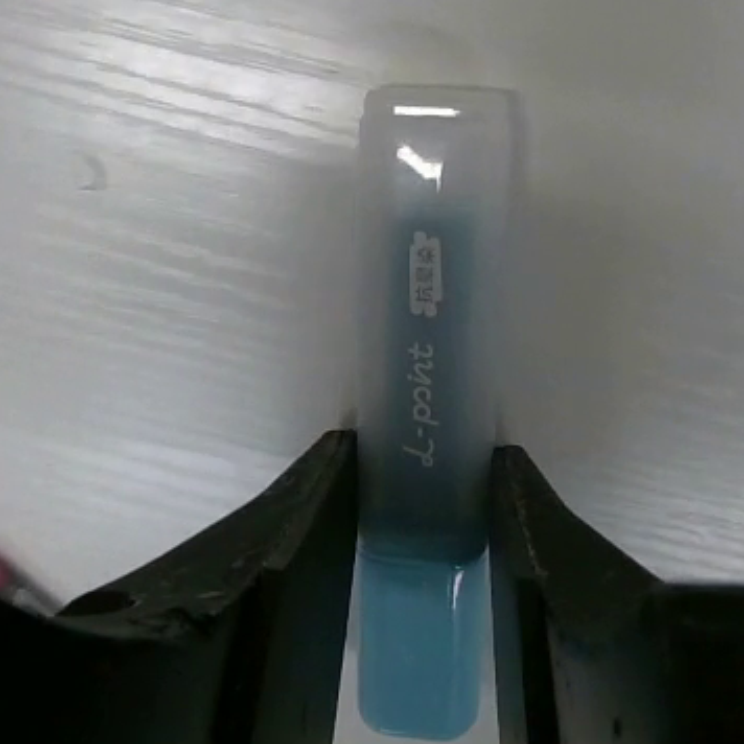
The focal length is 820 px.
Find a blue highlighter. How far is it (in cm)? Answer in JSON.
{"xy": [439, 153], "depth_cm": 12.5}
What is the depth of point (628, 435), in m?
0.154
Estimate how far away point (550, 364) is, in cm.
14.8
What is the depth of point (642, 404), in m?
0.151
